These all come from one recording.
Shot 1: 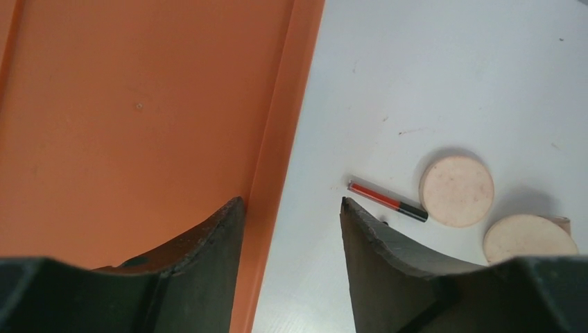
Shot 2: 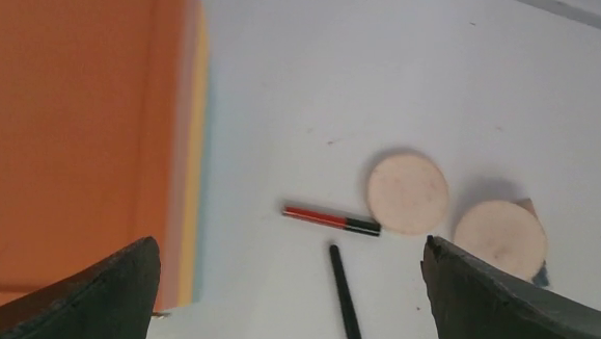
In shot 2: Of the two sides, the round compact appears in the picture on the right.
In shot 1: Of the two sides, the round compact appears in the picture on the right.
